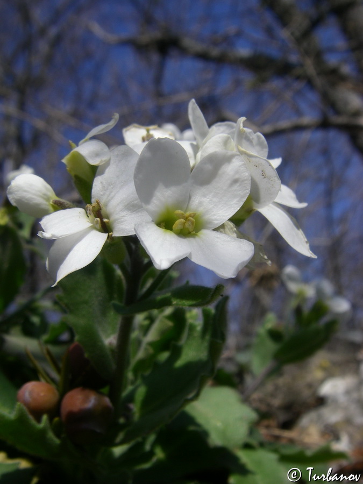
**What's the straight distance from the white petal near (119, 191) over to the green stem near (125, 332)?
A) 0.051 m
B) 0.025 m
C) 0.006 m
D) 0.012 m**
B) 0.025 m

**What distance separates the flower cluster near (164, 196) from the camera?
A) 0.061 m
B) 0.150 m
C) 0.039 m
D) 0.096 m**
D) 0.096 m

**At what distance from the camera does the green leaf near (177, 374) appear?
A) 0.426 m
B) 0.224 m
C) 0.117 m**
C) 0.117 m

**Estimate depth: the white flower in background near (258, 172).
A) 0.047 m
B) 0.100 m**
B) 0.100 m

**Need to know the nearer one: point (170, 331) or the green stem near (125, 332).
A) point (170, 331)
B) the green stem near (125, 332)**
B) the green stem near (125, 332)

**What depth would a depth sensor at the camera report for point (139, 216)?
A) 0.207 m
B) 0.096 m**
B) 0.096 m

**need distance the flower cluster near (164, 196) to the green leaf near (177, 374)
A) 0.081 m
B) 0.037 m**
B) 0.037 m

